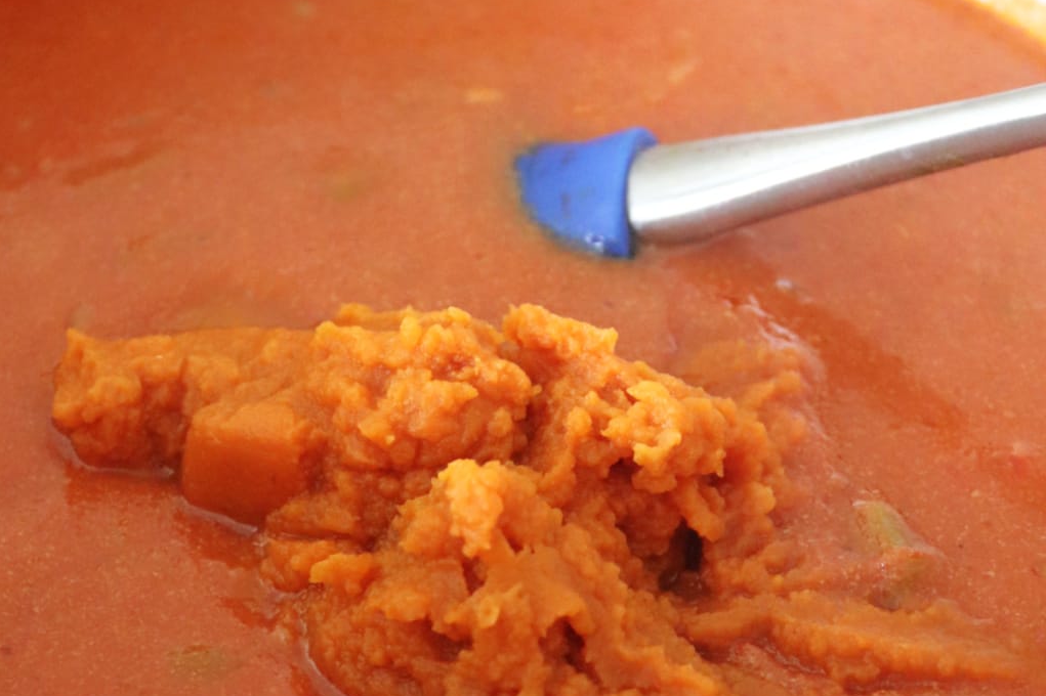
Between the chunk of sweet potato seen at (245, 459) and the blue silicone spatula head seen at (583, 189), how far is it? approximately 109 millimeters
How far does the blue silicone spatula head lie from the point of view of this shot? approximately 580 millimeters
the chunk of sweet potato seen at (245, 459) how wide approximately 21 millimeters
